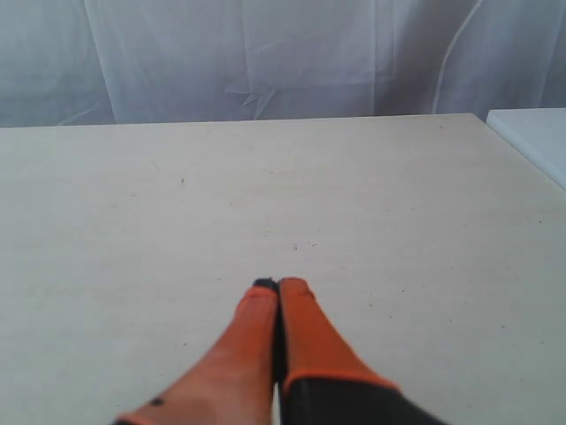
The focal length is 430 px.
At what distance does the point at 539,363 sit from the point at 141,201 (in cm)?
39.7

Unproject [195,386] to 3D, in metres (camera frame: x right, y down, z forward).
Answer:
(-0.013, 0.030, 0.068)

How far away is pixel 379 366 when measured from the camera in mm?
308

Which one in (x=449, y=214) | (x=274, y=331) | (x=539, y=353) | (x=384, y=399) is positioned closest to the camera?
(x=384, y=399)

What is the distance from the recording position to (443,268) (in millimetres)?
391

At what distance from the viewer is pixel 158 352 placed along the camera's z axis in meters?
0.319

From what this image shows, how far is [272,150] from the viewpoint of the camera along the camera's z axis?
1.928 ft

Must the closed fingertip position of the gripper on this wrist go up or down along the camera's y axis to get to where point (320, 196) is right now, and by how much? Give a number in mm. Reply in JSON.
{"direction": "up", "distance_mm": 30}

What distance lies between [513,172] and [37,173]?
58.1 centimetres

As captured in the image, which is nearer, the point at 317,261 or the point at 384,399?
the point at 384,399

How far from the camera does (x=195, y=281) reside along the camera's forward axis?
38.0 cm

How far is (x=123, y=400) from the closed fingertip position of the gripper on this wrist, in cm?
22.2

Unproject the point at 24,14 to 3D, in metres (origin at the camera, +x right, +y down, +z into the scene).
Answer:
(-0.394, -0.275, 0.673)

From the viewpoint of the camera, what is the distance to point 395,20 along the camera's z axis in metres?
0.677

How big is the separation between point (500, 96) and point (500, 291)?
1.625 feet

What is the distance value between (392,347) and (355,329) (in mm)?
29

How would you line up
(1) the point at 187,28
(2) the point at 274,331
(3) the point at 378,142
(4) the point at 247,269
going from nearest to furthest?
(2) the point at 274,331 → (4) the point at 247,269 → (3) the point at 378,142 → (1) the point at 187,28

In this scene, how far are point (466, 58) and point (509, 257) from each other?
1.398 ft

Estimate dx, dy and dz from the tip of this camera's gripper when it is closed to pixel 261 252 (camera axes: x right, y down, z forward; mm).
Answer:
(-19, 23, 291)

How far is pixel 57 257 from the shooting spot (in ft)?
1.342

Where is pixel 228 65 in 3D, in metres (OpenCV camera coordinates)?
(-0.087, -0.211, 0.718)

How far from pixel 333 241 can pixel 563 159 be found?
0.321m

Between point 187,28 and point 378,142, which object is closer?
point 378,142

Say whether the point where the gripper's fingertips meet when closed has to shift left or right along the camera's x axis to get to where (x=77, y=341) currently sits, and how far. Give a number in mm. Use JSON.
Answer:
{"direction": "left", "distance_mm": 152}

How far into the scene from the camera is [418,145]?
0.595 meters

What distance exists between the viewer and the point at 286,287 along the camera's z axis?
0.111 m

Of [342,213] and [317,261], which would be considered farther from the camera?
[342,213]
